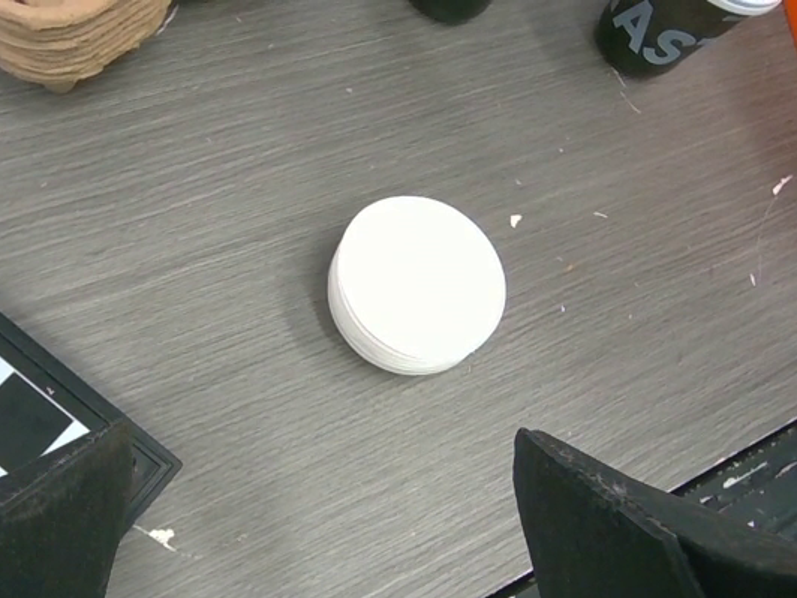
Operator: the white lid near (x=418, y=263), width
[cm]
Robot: The estimated width of the white lid near (x=418, y=263) is 9.2 cm.
